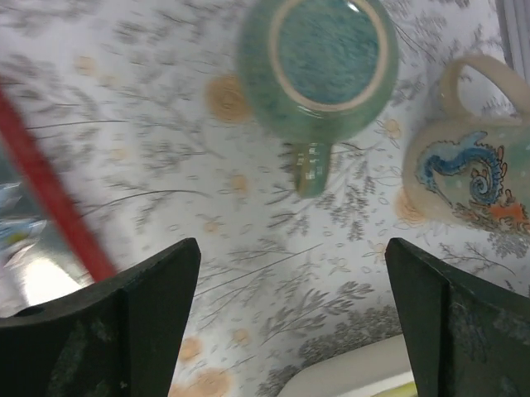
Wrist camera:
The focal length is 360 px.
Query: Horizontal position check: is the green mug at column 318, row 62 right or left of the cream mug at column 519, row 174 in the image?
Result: left
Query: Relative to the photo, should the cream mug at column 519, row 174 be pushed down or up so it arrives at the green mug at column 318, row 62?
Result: up
